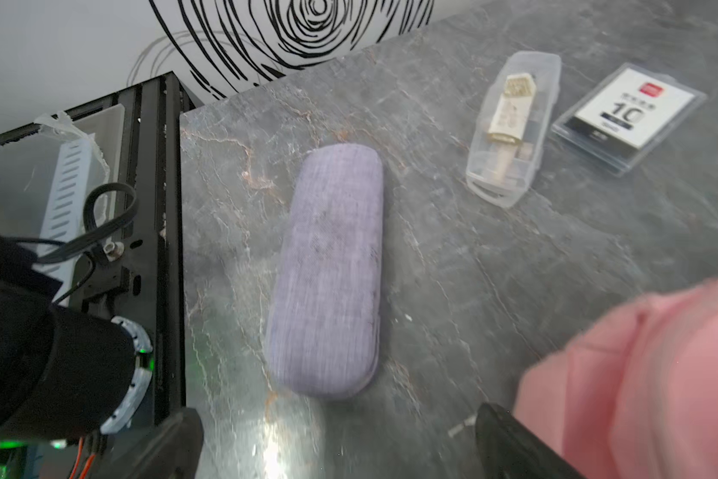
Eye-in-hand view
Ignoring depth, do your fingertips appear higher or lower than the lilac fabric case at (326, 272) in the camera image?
In the camera image, the fingertips appear lower than the lilac fabric case at (326, 272).

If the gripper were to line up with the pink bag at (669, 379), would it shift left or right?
Pretty sure it's right.

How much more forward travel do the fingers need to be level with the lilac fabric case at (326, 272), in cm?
Roughly 8.2 cm.

